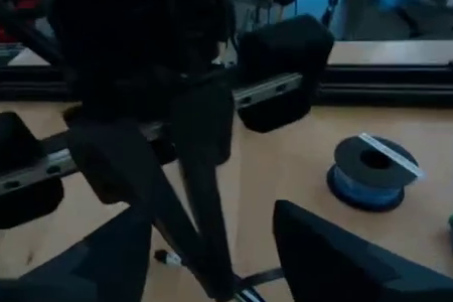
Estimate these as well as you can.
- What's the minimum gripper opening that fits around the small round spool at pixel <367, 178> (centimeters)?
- roughly 6.9 cm
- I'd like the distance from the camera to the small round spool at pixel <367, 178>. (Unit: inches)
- roughly 10.9 in
